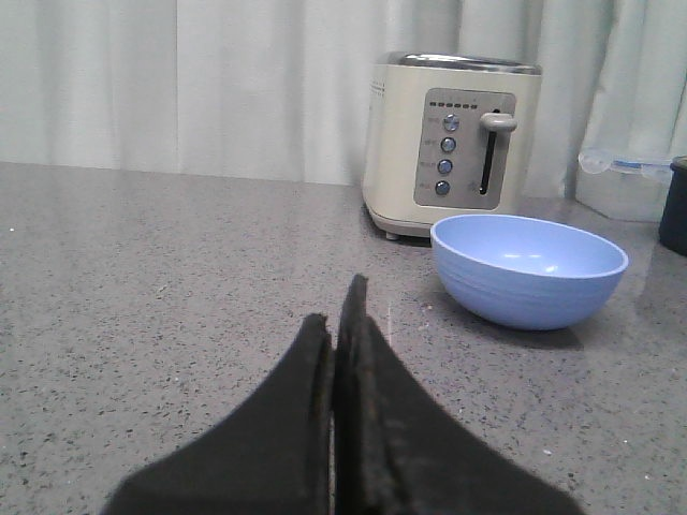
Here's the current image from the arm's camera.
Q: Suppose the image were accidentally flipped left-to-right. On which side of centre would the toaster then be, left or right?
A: left
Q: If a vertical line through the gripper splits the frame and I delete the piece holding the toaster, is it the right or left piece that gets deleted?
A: right
